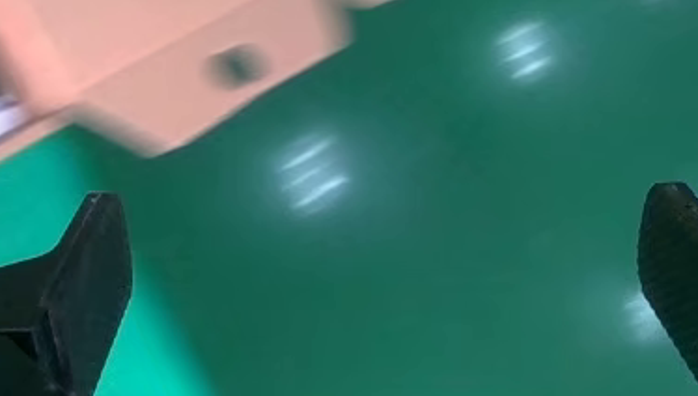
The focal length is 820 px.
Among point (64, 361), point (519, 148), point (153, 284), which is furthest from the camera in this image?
point (519, 148)

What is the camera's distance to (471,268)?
0.619m

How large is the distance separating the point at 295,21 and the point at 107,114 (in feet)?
0.428

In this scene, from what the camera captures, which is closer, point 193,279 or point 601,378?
point 193,279

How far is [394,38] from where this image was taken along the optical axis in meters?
0.605

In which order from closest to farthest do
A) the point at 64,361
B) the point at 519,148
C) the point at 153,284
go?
the point at 64,361 < the point at 153,284 < the point at 519,148

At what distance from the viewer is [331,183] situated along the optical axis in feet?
1.781

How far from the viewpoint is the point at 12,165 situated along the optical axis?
1.345 feet

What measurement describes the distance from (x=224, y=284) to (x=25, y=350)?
1.232 feet

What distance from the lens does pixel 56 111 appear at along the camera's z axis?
1.316ft

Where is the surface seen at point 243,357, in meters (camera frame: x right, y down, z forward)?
(-0.062, 0.093, 0.480)

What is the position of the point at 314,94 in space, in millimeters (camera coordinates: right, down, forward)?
(-24, -70, 544)

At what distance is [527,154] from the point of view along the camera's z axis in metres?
0.686

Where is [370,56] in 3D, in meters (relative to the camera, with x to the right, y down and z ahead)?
(0.015, -0.102, 0.586)

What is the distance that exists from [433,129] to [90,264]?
50.4 centimetres

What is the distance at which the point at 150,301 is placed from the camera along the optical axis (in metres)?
0.447

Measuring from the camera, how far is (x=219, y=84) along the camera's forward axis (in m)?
0.433

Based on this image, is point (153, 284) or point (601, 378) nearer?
point (153, 284)

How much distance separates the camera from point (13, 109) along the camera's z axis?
408mm

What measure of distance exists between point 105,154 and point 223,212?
0.079 metres

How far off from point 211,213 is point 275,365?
0.325 ft

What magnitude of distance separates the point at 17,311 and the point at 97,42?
1.018 feet
